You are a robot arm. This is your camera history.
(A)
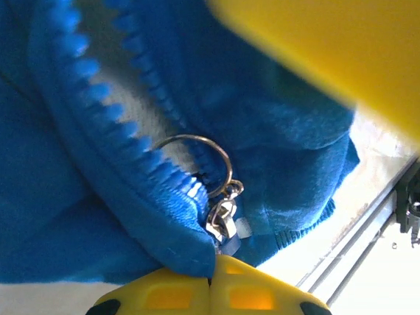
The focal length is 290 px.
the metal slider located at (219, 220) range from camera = 8.8 cm
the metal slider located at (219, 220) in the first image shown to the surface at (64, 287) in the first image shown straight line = 5.0 cm
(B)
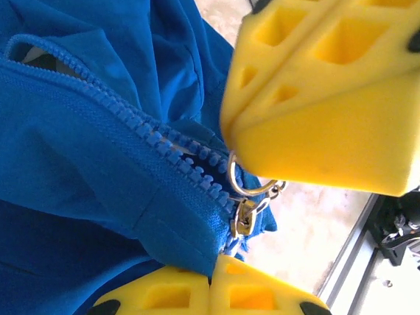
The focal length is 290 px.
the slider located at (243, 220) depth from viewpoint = 8.8 cm
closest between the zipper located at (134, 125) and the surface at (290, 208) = the zipper located at (134, 125)
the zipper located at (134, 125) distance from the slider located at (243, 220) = 4.2 cm
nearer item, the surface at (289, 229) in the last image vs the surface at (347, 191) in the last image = the surface at (289, 229) in the last image
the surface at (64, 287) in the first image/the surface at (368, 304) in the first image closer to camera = the surface at (64, 287) in the first image
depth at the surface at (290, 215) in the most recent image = 27.5 cm
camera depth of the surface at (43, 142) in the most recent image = 8.2 cm
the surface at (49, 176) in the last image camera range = 8.7 cm
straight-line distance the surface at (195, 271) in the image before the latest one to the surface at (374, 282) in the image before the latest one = 30.7 cm
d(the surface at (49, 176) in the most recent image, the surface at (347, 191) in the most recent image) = 34.5 cm
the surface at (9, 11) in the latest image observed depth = 15.5 cm
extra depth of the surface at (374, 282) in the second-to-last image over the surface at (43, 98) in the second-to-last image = 23.4 cm
